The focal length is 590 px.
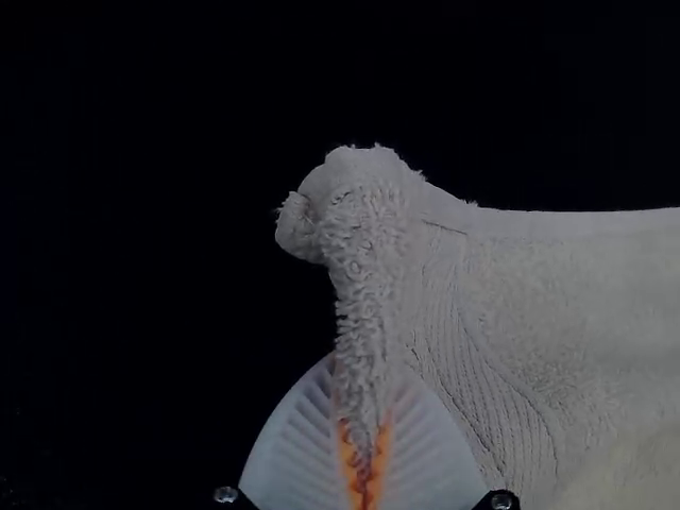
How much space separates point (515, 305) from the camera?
0.159 metres

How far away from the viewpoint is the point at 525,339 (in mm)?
157

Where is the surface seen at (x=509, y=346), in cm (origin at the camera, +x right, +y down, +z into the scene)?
(3.8, 2.2, 15.7)

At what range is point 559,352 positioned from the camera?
158mm

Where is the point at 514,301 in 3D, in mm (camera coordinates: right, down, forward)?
(40, 10, 159)

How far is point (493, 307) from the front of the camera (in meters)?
0.158

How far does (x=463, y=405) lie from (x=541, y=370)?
0.025 m

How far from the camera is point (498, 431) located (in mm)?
151

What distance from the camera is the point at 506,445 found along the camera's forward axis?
0.493 ft

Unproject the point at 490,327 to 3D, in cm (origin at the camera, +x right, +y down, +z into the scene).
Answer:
(3.3, 1.7, 15.7)

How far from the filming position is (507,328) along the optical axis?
0.157 metres

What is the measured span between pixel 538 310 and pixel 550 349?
0.012m

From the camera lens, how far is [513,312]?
0.159 m

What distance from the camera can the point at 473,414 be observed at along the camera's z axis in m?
0.151
